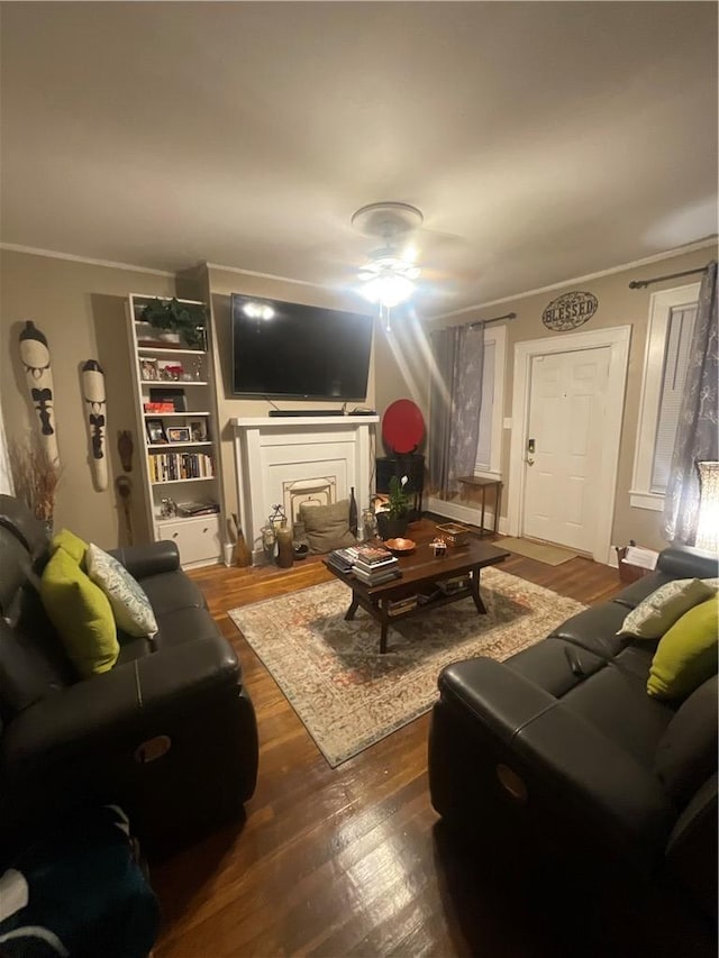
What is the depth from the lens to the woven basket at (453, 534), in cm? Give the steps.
Edge pixels: (437, 533), (470, 533)
True size across the line of sight ≈ 22.7 cm
Size in the image = 470 − 437 = 33 px
Focal length ≈ 400 px
Distance from the camera = focal length × true size / size in the image = 400 × 22.7 / 33 = 275.2 cm
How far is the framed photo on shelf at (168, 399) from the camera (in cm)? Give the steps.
Edge pixels: (149, 400), (186, 400)
True size across the line of sight ≈ 31.1 cm
Size in the image = 186 − 149 = 37 px
Distance from the camera = focal length × true size / size in the image = 400 × 31.1 / 37 = 336.2 cm
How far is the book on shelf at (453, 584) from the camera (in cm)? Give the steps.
Edge pixels: (440, 589), (470, 580)
True size across the line of sight ≈ 20.0 cm
Size in the image = √((470 − 440)² + (589 − 580)²) = 31 px
Distance from the camera = focal length × true size / size in the image = 400 × 20.0 / 31 = 258.1 cm
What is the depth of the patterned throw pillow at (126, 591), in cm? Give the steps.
Edge pixels: (95, 545), (148, 639)
True size across the line of sight ≈ 43.5 cm
Size in the image = √((148 − 95)² + (639 − 545)²) = 108 px
Distance from the camera = focal length × true size / size in the image = 400 × 43.5 / 108 = 161.1 cm
